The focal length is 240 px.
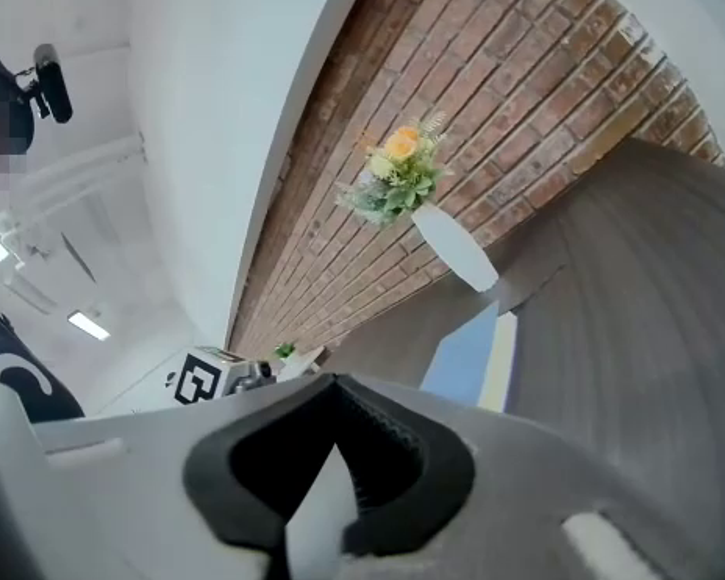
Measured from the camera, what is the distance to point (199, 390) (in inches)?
7.46

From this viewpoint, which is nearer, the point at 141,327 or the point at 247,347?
the point at 247,347

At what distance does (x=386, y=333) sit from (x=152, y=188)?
7.455 ft

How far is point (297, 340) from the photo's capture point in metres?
1.683

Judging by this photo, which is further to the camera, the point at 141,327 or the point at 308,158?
the point at 141,327

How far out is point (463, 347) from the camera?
364mm

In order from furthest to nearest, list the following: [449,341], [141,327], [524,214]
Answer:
[141,327] > [524,214] > [449,341]

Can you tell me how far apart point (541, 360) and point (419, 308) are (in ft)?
1.496

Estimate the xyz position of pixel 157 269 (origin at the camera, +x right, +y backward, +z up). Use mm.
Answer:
(-3134, -2843, 240)

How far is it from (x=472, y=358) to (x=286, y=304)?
1282mm

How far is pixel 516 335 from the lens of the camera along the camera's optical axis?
0.295 metres

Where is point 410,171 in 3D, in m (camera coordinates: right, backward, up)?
(0.085, -0.370, 0.200)

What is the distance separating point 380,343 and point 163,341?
179.88 inches

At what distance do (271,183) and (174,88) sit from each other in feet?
2.466

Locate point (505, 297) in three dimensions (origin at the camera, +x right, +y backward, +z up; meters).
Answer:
(0.245, -0.380, -0.017)

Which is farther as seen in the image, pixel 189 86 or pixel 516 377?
pixel 189 86

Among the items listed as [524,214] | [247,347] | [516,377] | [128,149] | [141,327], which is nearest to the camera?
[516,377]

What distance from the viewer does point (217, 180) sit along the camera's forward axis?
0.864 metres

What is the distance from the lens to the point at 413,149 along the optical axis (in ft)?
1.036

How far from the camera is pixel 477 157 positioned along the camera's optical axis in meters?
0.488

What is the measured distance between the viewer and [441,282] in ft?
2.349

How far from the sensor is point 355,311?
1.093 metres

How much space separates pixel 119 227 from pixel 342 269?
2790mm
